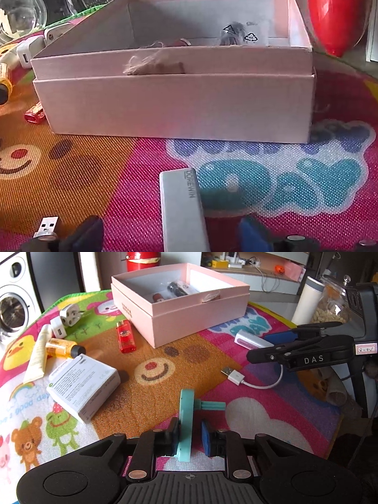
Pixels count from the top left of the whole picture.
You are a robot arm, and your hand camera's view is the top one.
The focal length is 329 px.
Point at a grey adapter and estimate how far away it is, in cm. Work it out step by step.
Position in the image: (184, 222)
Opposite edges: (161, 224), (204, 219)
Size in the image = √((204 − 161)² + (224 − 219)²) = 43 px
Physical size ≈ 2.1 cm
Depth = focal length × physical size / size in the image = 329 × 2.1 / 43 = 16.1 cm
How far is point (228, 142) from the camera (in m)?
0.225
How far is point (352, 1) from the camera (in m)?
0.928
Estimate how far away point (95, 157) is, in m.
0.233
